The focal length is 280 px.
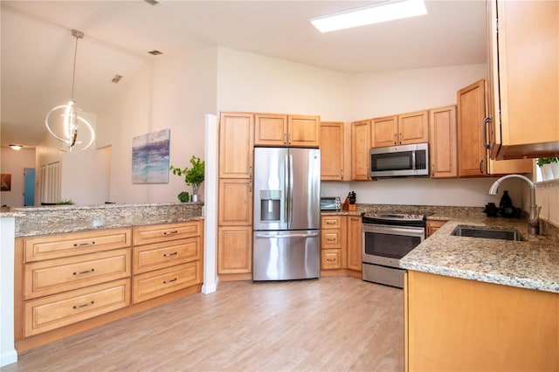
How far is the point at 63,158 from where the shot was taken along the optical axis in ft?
20.5

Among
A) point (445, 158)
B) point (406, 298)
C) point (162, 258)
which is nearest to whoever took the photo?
point (406, 298)

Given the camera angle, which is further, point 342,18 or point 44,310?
point 342,18

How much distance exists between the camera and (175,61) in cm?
452

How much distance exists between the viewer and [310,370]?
5.94ft

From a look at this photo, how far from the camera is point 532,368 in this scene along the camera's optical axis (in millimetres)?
876

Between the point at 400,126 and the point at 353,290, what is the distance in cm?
220

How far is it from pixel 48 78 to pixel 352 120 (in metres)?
5.39

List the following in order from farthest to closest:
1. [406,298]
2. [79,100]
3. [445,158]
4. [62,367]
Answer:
1. [79,100]
2. [445,158]
3. [62,367]
4. [406,298]

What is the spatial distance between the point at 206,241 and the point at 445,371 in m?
2.69

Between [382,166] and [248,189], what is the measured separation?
183cm

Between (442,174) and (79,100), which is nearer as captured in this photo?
(442,174)

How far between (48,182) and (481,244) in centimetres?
913

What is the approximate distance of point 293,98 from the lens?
4250 mm

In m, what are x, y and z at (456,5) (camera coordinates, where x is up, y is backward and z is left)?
(1.68, -2.63, -1.65)

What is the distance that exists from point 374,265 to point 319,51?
9.55 feet

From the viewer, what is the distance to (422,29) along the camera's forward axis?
3.07 m

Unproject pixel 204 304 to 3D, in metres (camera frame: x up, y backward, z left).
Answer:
(-1.21, -2.88, 0.76)

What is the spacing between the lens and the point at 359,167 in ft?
13.4

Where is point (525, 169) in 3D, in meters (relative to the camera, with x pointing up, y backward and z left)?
(0.14, -2.52, -2.20)

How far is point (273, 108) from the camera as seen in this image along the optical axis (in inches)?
162

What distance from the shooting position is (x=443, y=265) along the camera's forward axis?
39.9 inches

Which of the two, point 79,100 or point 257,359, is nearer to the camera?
point 257,359
